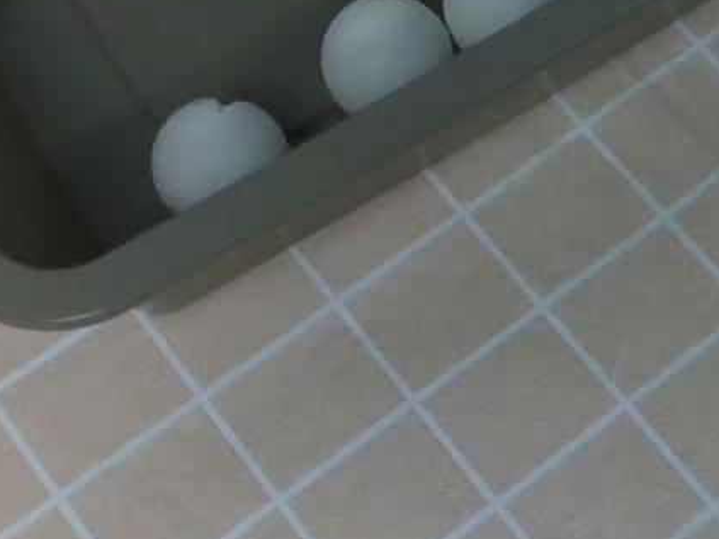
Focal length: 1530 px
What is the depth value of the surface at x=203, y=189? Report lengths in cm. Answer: I'd estimate 44.8 cm.
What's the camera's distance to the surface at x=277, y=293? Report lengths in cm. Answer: Maybe 46.6 cm.
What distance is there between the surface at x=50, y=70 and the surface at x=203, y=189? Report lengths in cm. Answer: Roughly 8.4 cm.
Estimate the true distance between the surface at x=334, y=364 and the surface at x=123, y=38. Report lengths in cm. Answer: Somewhere around 13.1 cm.
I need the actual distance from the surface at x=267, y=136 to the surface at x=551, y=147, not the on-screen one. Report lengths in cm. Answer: Somewhere around 8.9 cm.
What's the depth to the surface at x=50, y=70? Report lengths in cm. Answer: Depth: 50.1 cm.
